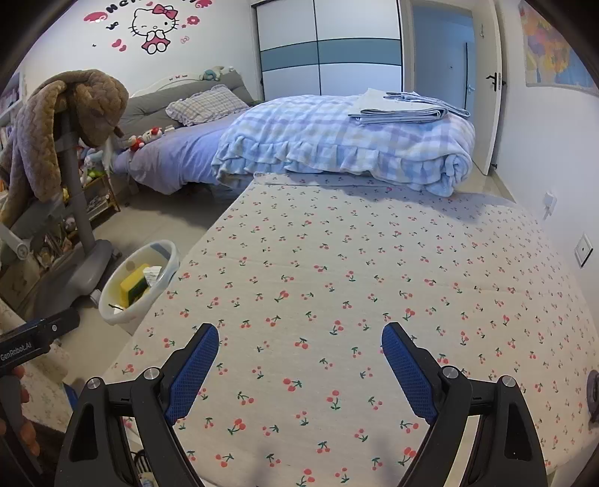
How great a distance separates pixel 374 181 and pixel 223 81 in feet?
7.23

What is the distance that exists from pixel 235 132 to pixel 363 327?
0.61 m

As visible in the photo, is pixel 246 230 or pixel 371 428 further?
pixel 246 230

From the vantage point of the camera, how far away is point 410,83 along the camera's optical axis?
66.81 inches

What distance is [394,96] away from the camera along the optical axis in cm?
42.5

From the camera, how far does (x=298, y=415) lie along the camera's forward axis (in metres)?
0.17

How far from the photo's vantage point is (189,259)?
13.27 inches

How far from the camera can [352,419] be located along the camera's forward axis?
166 millimetres

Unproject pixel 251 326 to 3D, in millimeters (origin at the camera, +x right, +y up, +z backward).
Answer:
(-56, -70, -247)

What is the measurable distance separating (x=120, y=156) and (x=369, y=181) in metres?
1.65

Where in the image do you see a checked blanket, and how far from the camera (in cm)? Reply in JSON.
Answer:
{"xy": [337, 139], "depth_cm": 44.1}

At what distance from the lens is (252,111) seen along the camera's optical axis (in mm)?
568

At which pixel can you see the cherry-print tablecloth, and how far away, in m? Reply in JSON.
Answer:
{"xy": [337, 270], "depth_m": 0.305}

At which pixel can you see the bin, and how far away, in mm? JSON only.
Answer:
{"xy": [124, 315], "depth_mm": 252}

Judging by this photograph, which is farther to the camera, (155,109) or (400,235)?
(155,109)

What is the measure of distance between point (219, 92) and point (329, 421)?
2.28 m

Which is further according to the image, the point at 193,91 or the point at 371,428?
the point at 193,91

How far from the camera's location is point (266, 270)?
0.31 meters

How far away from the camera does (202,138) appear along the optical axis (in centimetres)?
76.5

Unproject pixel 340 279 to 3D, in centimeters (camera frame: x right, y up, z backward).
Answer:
(5.0, -2.0, -29.2)
